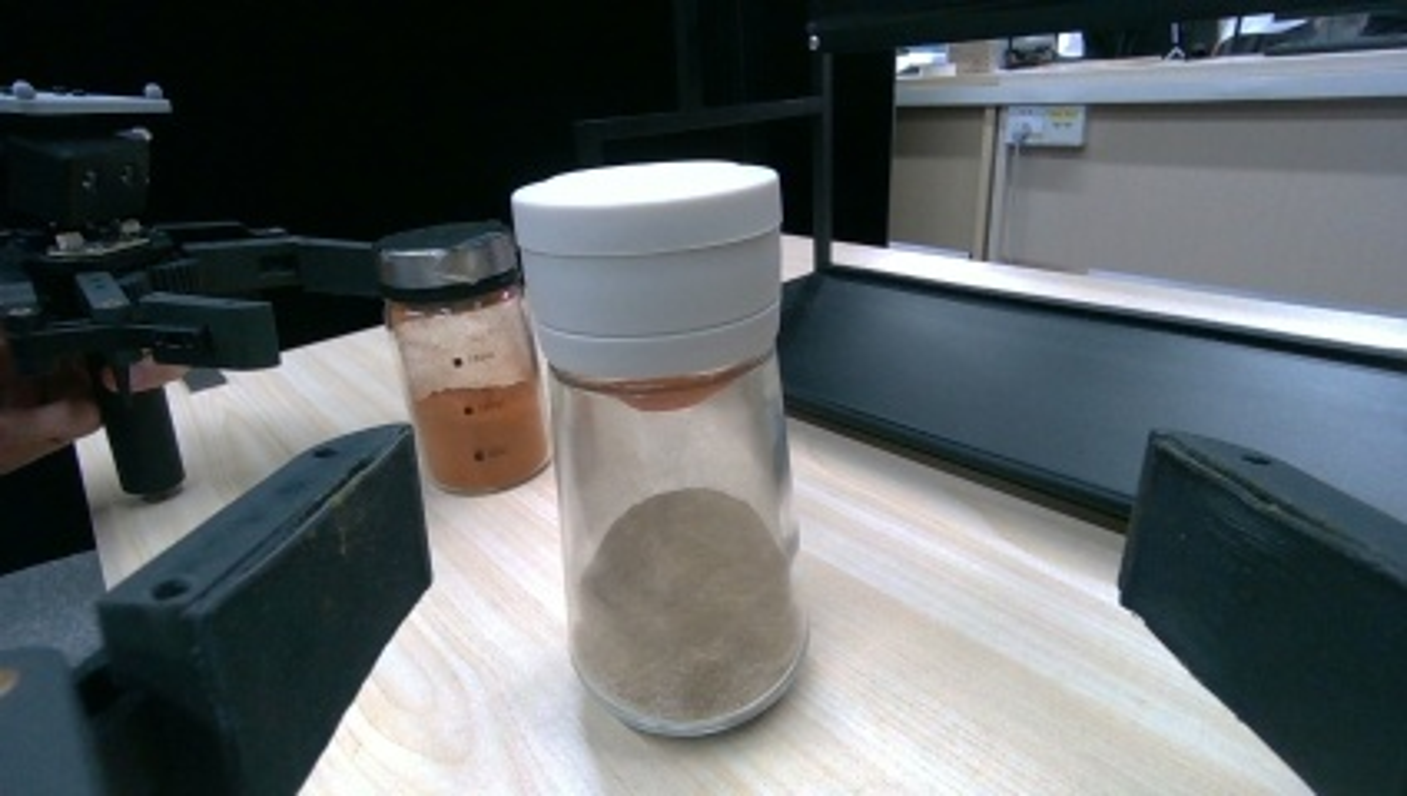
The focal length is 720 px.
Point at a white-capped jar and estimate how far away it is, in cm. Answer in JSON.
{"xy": [648, 240], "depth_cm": 13.6}
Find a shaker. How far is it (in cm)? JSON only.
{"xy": [452, 273], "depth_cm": 28.6}
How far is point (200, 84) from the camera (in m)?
1.064
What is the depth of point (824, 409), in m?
0.341
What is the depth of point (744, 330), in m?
0.150
